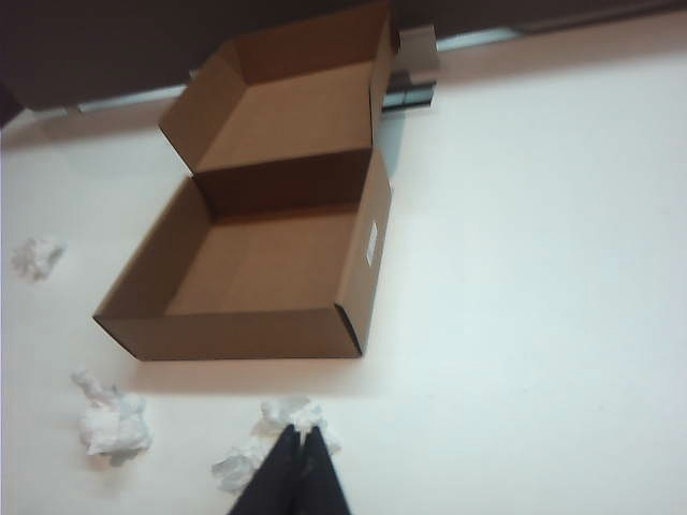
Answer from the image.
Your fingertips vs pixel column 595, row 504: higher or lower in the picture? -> higher
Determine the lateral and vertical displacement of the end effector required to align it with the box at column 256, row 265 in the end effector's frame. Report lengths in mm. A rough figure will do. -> 87 millimetres left, then 167 millimetres down
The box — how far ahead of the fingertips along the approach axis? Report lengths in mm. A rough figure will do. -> 325 millimetres
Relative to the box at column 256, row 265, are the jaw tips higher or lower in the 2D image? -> lower
